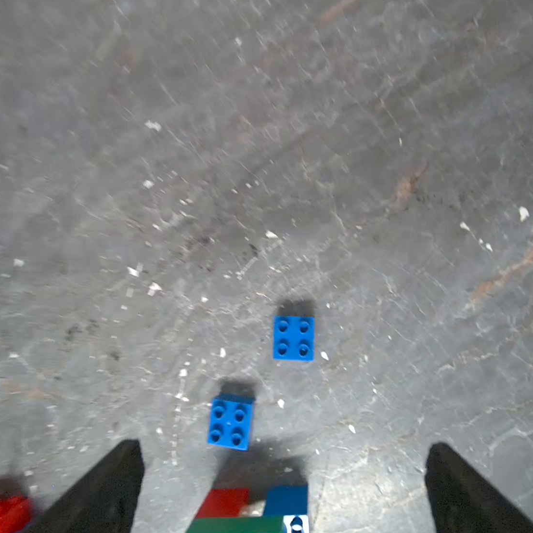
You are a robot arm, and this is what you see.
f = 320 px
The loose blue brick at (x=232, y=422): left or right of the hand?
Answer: left
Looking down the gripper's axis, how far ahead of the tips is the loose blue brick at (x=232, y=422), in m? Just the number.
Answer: 0.110
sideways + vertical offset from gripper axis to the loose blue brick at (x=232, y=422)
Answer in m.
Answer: 0.044 left and 0.117 down
